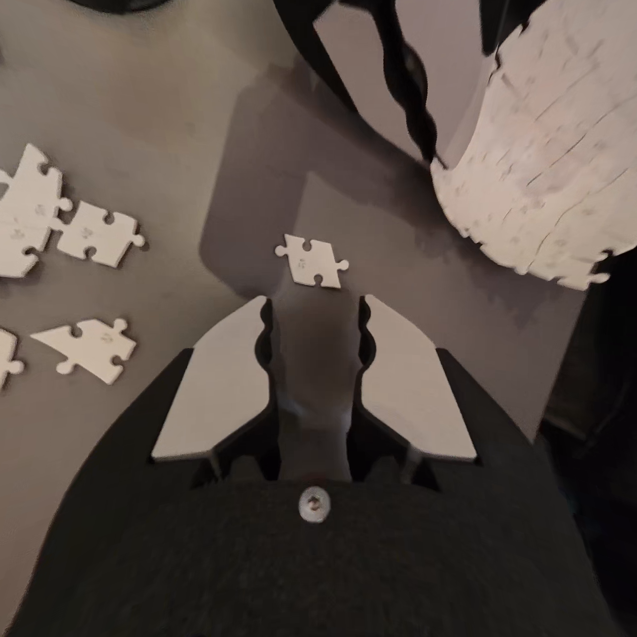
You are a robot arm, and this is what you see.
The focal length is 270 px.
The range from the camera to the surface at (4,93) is 13.3 cm.
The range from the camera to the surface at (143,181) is 14.2 cm.
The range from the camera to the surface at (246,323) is 10.4 cm.
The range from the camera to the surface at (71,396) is 13.1 cm.
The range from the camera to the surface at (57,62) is 13.8 cm.
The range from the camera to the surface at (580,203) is 15.2 cm.
